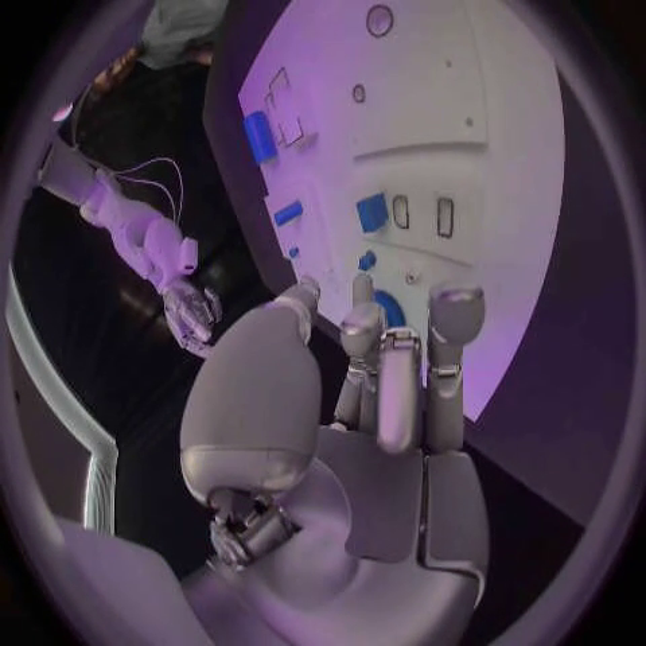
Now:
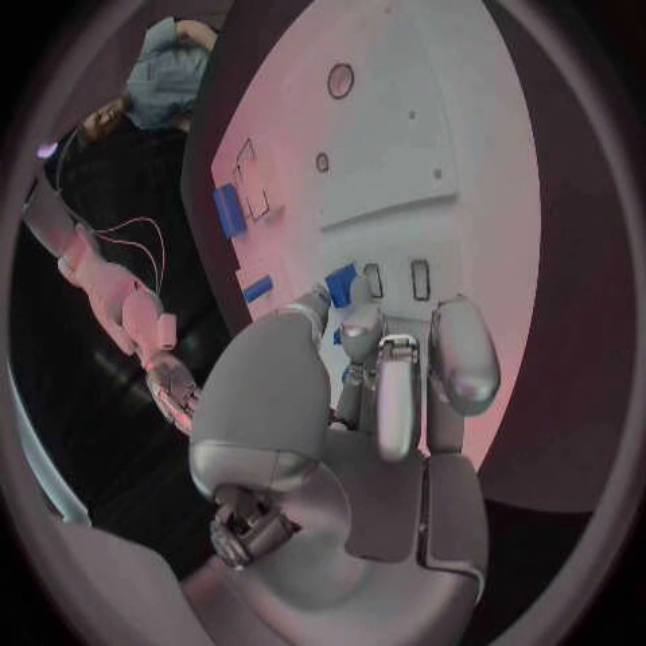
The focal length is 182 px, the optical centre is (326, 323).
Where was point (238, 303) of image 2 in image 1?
[266, 228]
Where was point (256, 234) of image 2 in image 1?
[287, 160]
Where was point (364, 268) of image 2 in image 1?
[393, 199]
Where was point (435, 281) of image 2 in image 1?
[458, 221]
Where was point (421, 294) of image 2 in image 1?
[445, 230]
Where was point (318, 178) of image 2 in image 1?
[354, 108]
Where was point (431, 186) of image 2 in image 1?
[462, 132]
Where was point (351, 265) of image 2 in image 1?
[381, 195]
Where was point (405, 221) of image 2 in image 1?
[435, 160]
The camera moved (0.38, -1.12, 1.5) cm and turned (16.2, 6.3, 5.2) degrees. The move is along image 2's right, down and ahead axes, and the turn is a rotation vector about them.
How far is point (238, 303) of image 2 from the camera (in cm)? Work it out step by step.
Match in image 1: (266, 228)
Lens distortion: too large to triangulate
Estimated depth ≈ 37.7 cm
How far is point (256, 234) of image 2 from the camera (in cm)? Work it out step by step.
Match in image 1: (287, 160)
Lens distortion: too large to triangulate
Estimated depth ≈ 22.7 cm
